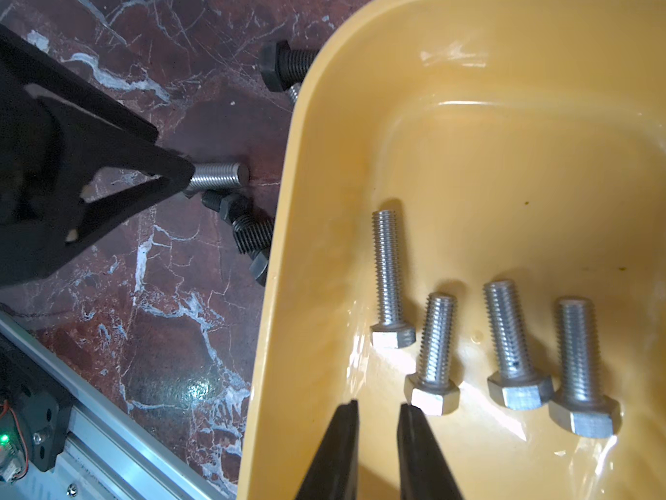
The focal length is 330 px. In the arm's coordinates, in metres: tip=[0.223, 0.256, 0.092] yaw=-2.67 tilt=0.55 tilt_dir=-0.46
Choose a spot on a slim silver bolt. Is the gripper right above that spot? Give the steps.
Slim silver bolt: at (392, 333)
Spot straight below the gripper: (425, 339)
Gap right in the image ≈ -0.016 m
Gap up in the image ≈ 0.002 m
Image right, in the arm's axes = (cos(yaw), sin(yaw)) = (cos(-2.67), sin(-2.67)) = (-0.891, -0.454)
Image up, in the arm's axes = (-sin(yaw), cos(yaw)) = (0.454, -0.891)
Move = gap right × image right + gap up × image up = -0.016 × (-0.891, -0.454) + 0.002 × (0.454, -0.891) = (0.015, 0.005) m
New position = tip + move = (0.223, 0.256) + (0.015, 0.005) = (0.238, 0.261) m
Distance to move = √(0.015² + 0.005²) = 0.016 m
Lined up (within 0.02 m)? 0.016 < 0.02, so yes
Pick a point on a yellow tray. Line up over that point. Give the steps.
Yellow tray: at (599, 132)
Spot straight below the gripper: (425, 339)
Gap right in the image ≈ 0.073 m
Gap up in the image ≈ 0.090 m
Image right, in the arm's axes = (cos(yaw), sin(yaw)) = (cos(-2.67), sin(-2.67)) = (-0.891, -0.454)
Image up, in the arm's axes = (-sin(yaw), cos(yaw)) = (0.454, -0.891)
Move = gap right × image right + gap up × image up = 0.073 × (-0.891, -0.454) + 0.090 × (0.454, -0.891) = (-0.024, -0.113) m
New position = tip + move = (0.223, 0.256) + (-0.024, -0.113) = (0.199, 0.143) m
Distance to move = √((-0.024)² + (-0.113)²) = 0.116 m
Already lined up (within 0.02 m)? 0.116 ≥ 0.02, so no
